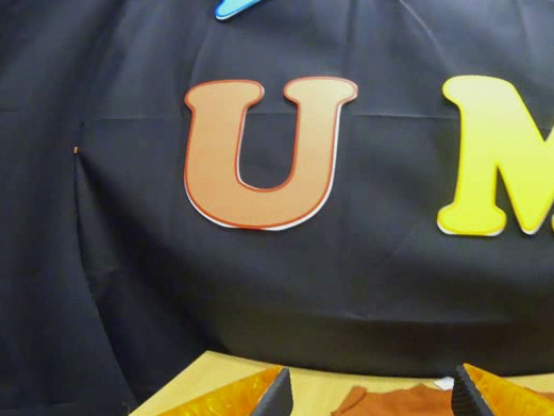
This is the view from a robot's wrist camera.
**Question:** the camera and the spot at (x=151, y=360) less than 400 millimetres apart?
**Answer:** nope

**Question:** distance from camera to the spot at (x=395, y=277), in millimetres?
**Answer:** Roughly 499 millimetres.

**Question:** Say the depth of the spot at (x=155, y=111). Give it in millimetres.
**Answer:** That's 644 millimetres.

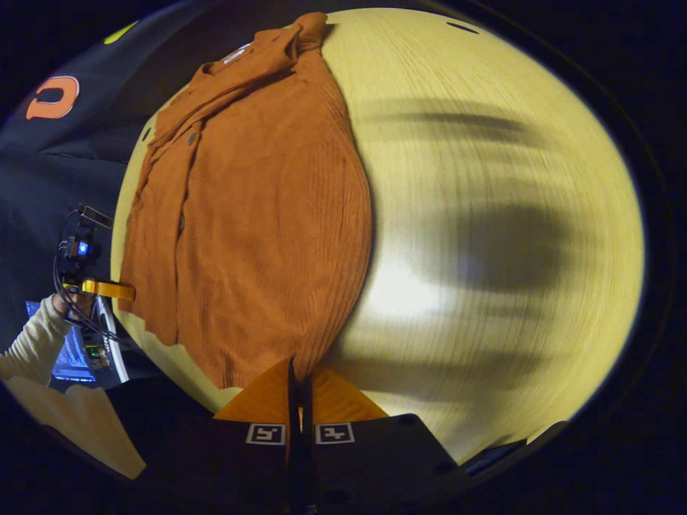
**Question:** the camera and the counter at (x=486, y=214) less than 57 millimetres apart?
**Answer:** nope

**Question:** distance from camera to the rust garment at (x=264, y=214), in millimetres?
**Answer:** Roughly 152 millimetres.

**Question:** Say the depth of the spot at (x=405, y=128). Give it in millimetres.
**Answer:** That's 124 millimetres.

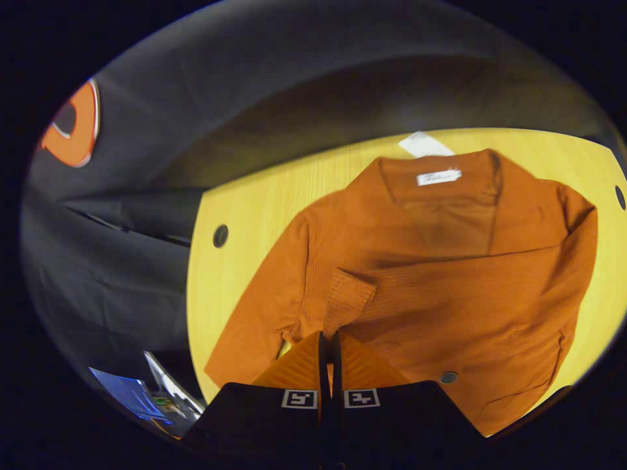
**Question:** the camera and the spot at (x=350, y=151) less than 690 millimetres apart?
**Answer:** yep

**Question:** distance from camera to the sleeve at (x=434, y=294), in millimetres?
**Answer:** Roughly 192 millimetres.

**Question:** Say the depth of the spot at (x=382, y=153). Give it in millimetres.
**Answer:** That's 291 millimetres.

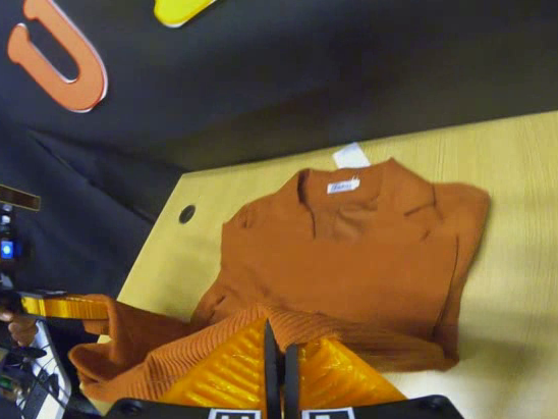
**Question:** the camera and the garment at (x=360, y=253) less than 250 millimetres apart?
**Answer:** nope

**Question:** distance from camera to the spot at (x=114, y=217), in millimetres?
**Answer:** Roughly 952 millimetres.

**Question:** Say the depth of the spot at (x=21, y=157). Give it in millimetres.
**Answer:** That's 747 millimetres.

